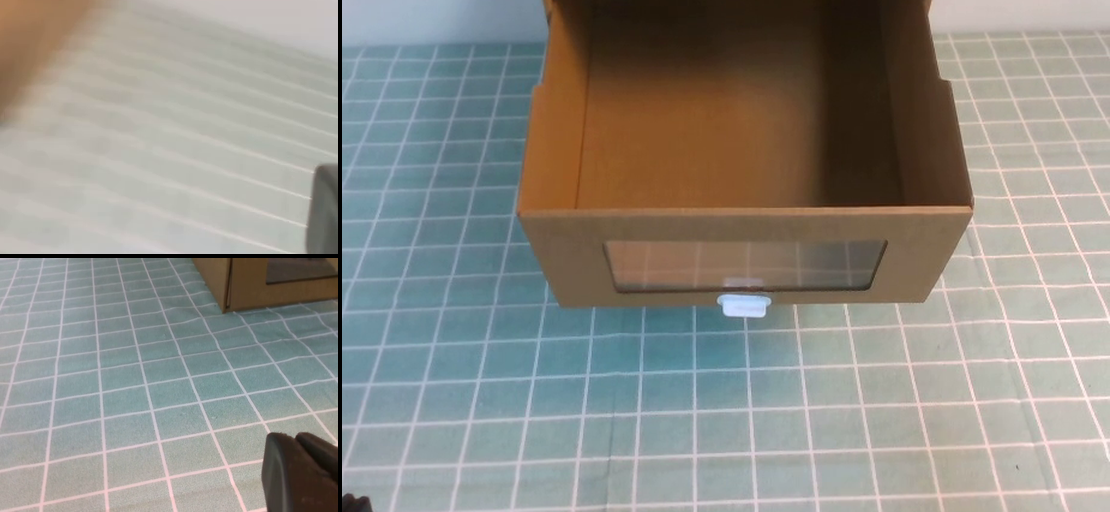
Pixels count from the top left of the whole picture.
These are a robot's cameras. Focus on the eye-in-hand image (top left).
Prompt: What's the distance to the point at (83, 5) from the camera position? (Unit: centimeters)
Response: Somewhere near 69.6 centimeters.

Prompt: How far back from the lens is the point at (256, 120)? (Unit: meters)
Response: It's roughly 0.671 meters from the lens.

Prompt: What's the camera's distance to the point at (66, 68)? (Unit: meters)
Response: Close to 0.652 meters.

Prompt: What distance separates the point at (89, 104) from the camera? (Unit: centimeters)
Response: Roughly 61.4 centimeters from the viewpoint.

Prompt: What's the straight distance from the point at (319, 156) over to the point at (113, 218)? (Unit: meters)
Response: ~0.257 meters

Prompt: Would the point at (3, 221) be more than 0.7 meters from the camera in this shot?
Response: no

